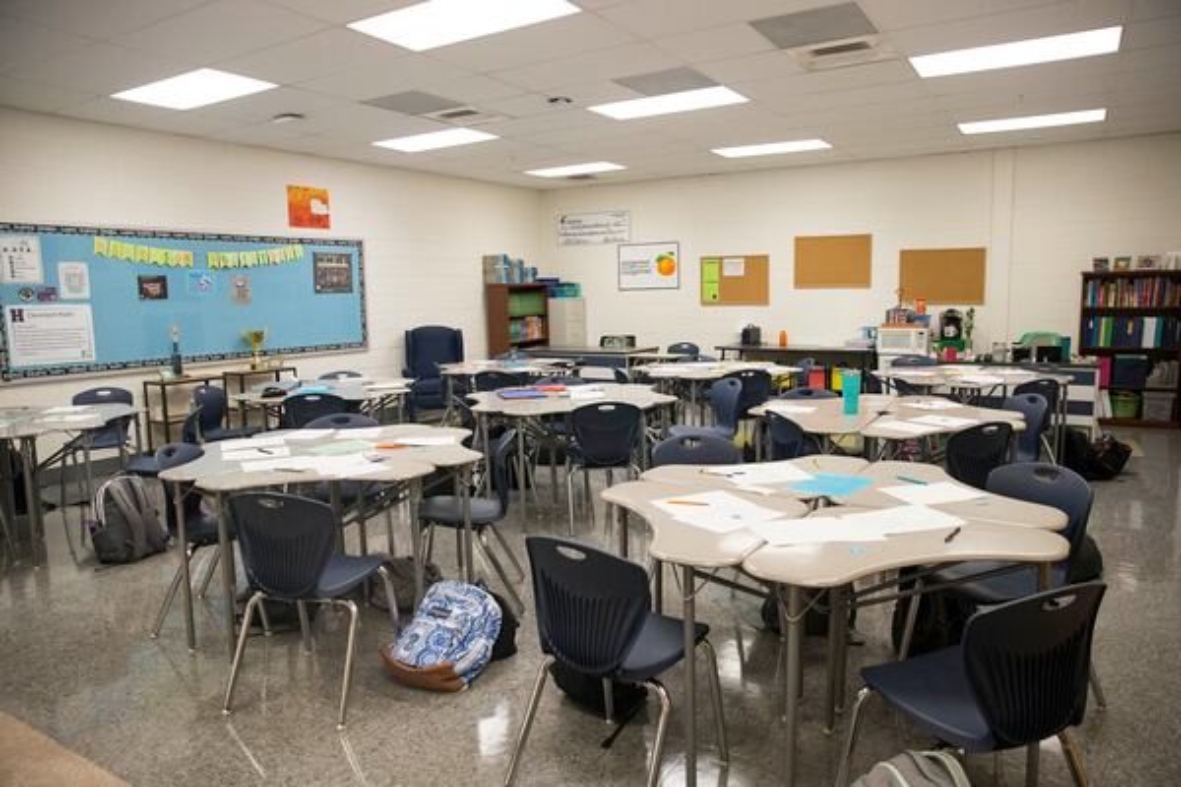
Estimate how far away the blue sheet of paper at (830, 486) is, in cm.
302.4
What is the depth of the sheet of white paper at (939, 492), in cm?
285.5
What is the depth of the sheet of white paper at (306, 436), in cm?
427.7
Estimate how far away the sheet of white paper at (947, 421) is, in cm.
437.1
